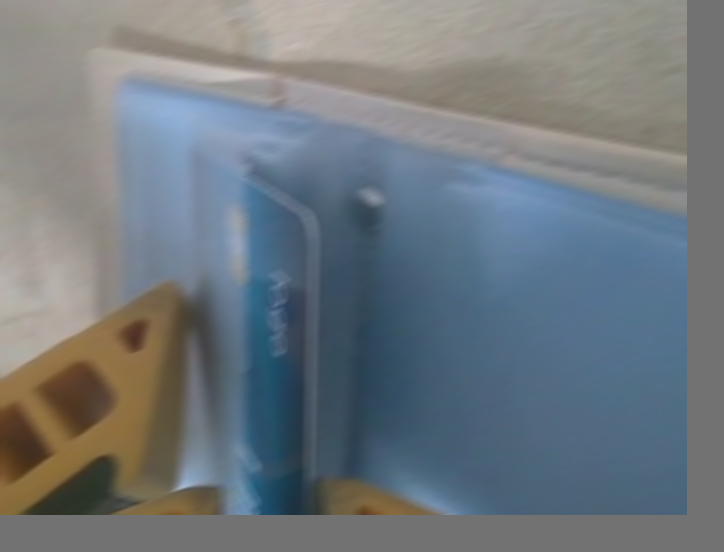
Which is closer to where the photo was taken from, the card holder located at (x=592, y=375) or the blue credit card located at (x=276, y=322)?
That's the card holder.
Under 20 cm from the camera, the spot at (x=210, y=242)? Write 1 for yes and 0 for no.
1
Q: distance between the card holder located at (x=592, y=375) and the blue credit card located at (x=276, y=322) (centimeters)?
Somewhere around 4.3 cm.
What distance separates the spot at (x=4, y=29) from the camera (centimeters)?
Close to 19.7 cm.
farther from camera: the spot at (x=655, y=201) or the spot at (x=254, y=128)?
The spot at (x=254, y=128).
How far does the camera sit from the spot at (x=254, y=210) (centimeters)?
It's 10.7 cm away.
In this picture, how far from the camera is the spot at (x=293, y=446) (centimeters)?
Depth: 10.3 cm.
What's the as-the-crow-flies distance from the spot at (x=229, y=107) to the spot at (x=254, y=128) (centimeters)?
~0.9 cm
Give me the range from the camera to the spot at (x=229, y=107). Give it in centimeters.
I'd say 12.3 cm.
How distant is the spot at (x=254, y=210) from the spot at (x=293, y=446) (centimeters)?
Around 3.6 cm, point to point.
